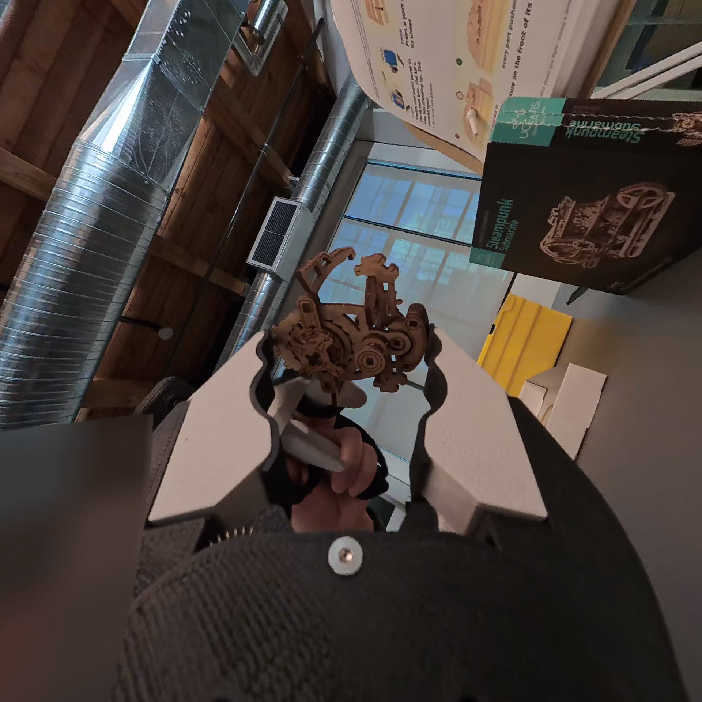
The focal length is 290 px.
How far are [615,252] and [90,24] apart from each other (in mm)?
2913

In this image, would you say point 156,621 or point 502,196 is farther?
point 502,196

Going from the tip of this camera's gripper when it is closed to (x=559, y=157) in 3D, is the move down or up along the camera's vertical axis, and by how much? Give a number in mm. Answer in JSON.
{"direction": "up", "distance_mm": 121}

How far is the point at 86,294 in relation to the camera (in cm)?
156.7

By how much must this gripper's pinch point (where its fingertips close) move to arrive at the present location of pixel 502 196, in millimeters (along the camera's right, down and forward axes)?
(135, -122, 105)

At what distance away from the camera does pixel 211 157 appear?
8.548 feet

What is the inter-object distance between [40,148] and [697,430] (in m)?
2.809

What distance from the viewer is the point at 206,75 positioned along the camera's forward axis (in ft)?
5.562

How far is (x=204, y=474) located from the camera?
6.8 centimetres

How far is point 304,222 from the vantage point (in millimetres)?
2748

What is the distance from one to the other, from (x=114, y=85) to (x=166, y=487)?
2.327 metres

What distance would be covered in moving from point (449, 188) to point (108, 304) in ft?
10.648

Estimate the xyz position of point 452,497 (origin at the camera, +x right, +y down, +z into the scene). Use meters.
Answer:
(0.023, 0.033, 0.066)

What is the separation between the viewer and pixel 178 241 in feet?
8.534

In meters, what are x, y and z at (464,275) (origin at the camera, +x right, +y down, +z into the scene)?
(1.153, -0.773, 3.001)

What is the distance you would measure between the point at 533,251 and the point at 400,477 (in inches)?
112.82

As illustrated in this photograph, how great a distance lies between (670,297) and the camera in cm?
24.3

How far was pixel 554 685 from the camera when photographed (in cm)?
3.8

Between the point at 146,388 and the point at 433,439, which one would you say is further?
the point at 146,388

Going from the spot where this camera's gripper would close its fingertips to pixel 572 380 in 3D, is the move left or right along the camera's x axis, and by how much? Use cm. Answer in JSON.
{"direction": "right", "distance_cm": 22.6}

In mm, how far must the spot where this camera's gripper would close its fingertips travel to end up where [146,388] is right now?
3055

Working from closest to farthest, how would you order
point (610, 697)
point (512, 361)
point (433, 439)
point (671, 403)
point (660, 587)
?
point (610, 697) → point (433, 439) → point (660, 587) → point (671, 403) → point (512, 361)

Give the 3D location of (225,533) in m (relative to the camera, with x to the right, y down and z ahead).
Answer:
(-0.028, 0.040, 0.065)

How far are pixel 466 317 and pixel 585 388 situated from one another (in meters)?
2.808

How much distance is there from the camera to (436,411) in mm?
84

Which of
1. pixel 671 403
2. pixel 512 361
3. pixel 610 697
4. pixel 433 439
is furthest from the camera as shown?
pixel 512 361

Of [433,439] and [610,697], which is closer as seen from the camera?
[610,697]
